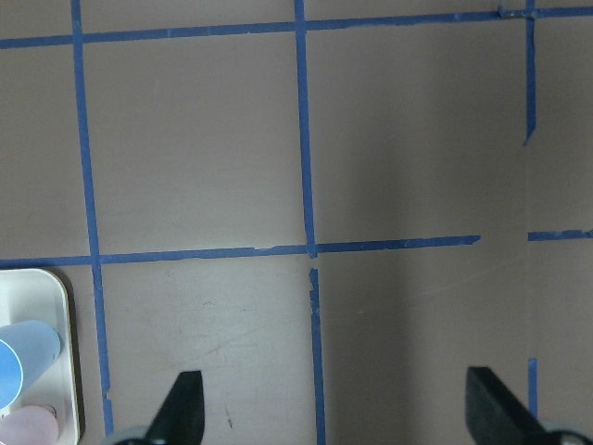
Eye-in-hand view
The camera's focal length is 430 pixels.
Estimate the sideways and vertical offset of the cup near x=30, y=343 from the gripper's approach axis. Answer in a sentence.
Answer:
Aligning the claw with the cup near x=30, y=343 in the gripper frame takes 282 mm to the left and 91 mm down.
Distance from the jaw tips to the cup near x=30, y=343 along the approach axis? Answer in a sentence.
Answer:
Along the gripper's pointing direction, the cup near x=30, y=343 lies ahead of the fingertips by 255 mm.
